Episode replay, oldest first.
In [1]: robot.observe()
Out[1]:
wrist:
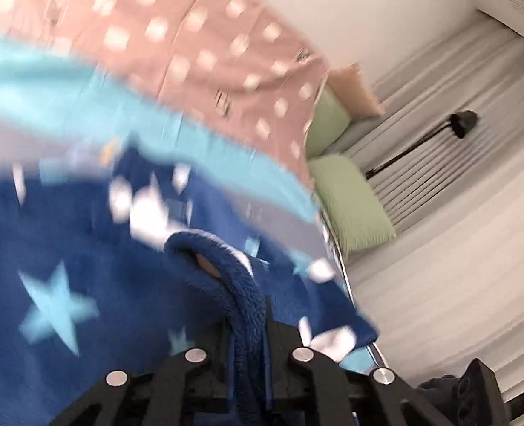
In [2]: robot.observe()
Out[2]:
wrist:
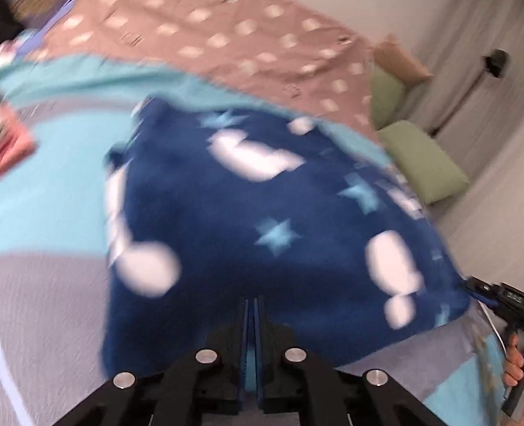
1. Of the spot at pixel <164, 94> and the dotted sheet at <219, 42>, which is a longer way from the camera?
dotted sheet at <219, 42>
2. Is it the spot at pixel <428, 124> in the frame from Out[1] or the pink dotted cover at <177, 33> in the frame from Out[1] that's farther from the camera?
spot at pixel <428, 124> in the frame from Out[1]
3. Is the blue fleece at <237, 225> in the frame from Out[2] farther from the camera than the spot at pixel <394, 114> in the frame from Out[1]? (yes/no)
no
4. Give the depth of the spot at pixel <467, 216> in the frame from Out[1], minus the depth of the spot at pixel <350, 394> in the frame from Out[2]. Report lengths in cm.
90.5
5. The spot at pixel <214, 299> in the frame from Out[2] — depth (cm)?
13.6
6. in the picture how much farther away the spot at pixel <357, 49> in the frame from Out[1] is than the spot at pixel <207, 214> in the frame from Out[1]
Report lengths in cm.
90.7
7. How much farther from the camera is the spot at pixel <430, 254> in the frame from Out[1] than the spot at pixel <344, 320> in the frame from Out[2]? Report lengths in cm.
89.8
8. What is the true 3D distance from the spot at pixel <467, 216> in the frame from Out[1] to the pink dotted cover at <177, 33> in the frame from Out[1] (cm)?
139.3
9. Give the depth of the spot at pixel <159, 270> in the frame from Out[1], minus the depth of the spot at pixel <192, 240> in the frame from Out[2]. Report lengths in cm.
3.6
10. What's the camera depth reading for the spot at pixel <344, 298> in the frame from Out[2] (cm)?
16.4
